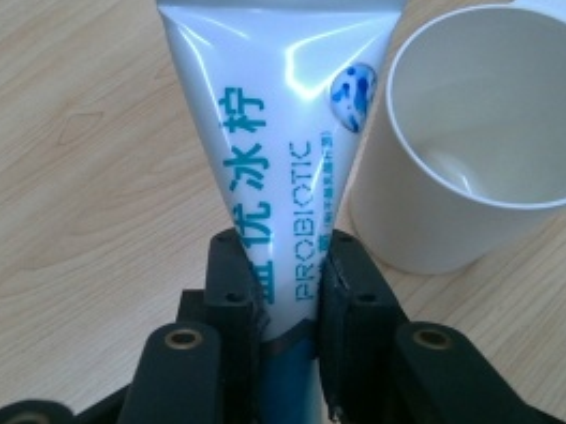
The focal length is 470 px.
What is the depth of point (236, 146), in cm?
7.9
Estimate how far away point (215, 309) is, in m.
0.08
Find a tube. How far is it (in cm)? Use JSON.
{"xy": [275, 43], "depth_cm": 7.6}
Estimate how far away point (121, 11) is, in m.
0.29
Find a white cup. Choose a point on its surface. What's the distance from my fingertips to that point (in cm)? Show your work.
Where the fingertips would meet: at (273, 270), depth ≈ 11.4 cm
White cup: at (500, 140), depth ≈ 21.0 cm
Ahead = object depth - fingertip depth = 21.0 - 11.4 = 9.6 cm
Right of the fingertips ≈ 11.1 cm
Down from the fingertips ≈ -5.3 cm
Straight-line distance = sqrt(ahead^2 + right^2 + down^2) = sqrt(9.6^2 + 11.1^2 + (-5.3)^2) = 15.6 cm
